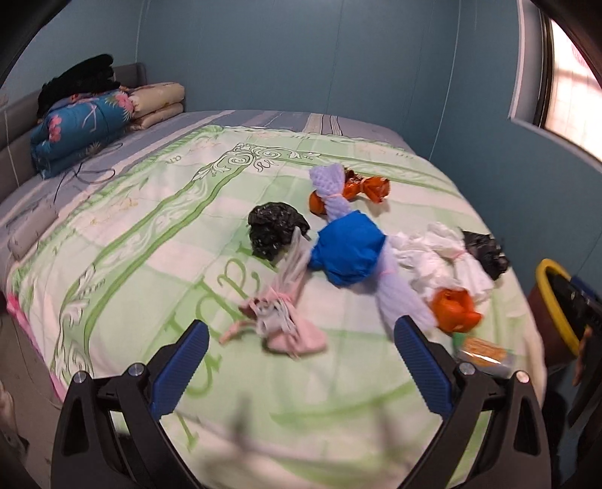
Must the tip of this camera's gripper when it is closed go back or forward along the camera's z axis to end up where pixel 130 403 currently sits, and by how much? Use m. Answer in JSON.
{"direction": "back", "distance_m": 0.084}

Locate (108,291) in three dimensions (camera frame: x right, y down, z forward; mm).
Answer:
(-229, 43, 202)

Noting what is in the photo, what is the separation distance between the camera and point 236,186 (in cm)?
42.8

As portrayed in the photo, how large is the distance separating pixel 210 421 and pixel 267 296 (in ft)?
0.42

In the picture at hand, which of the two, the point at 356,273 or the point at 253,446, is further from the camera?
the point at 356,273

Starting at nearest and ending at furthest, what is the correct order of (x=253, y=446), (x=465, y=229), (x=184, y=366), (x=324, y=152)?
(x=184, y=366)
(x=253, y=446)
(x=465, y=229)
(x=324, y=152)

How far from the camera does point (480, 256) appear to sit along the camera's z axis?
0.876ft

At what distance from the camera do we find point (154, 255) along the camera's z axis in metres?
0.26

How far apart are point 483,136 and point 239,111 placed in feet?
5.23

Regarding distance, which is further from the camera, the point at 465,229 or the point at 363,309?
the point at 465,229

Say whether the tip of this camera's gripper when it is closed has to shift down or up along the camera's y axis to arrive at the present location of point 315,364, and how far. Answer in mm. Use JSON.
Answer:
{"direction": "down", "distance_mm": 61}

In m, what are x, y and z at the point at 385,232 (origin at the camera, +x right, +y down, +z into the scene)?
(0.136, -0.038, 0.357)

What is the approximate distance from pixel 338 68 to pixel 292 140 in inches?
44.61

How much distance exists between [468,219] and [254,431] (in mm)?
519

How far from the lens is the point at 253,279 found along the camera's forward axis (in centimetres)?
26.0

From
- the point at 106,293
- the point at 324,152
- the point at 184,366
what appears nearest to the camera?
the point at 184,366

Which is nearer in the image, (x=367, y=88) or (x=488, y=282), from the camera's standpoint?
(x=488, y=282)

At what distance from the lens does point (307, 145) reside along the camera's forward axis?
0.65 metres

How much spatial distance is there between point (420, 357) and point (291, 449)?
128 millimetres

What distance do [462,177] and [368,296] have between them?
1282 millimetres

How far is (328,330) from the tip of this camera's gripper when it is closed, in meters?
0.10

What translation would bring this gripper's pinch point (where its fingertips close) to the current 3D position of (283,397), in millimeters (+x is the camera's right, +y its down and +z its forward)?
(-14, 80, 32)

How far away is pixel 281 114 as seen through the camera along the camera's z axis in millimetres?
1352

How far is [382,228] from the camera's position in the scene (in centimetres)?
36.5

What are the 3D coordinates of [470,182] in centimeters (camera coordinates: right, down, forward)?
(92.5, -39.6, 96.5)

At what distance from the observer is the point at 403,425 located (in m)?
0.14

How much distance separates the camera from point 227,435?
0.437 feet
